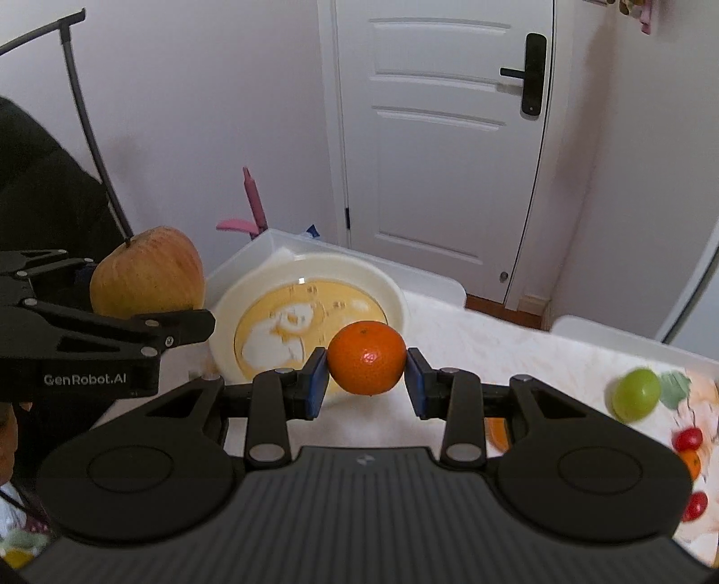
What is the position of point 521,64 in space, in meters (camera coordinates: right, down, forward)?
(0.487, -0.660, 0.793)

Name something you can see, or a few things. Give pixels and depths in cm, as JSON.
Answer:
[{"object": "green apple", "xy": [636, 394], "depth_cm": 21.4}, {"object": "dish", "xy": [310, 326], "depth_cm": 34.9}, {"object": "small tangerine", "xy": [366, 357], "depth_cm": 12.6}, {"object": "patterned tablecloth", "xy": [517, 351], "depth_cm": 31.4}]

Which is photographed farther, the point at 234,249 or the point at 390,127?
the point at 390,127

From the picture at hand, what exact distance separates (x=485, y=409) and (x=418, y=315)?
270 mm

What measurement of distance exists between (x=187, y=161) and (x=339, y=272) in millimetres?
628

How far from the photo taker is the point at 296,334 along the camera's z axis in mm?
341

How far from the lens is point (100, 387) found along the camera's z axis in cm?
8.8

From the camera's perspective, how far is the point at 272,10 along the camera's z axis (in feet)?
2.510

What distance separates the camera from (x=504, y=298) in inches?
53.72

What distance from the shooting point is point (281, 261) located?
1.284 ft

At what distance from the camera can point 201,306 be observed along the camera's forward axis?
17.5 cm

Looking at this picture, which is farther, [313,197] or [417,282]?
[313,197]

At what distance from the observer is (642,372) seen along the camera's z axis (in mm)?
222

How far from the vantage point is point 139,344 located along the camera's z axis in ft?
0.357

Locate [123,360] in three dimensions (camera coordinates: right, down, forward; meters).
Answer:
(-0.086, 0.029, 0.096)

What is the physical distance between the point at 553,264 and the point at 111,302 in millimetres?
1343

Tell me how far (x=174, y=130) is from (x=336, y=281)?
2.078 feet

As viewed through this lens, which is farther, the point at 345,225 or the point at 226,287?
the point at 345,225
